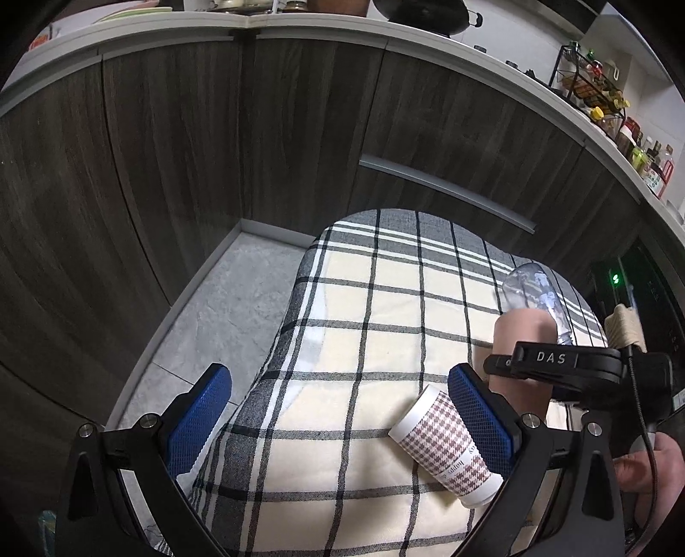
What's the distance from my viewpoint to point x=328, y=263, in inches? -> 11.9 in
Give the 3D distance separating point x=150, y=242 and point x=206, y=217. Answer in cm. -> 23.5 cm
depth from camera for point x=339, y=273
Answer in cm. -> 29.4 cm
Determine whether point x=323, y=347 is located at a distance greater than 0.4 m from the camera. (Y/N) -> N
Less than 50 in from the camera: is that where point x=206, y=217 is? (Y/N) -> Y
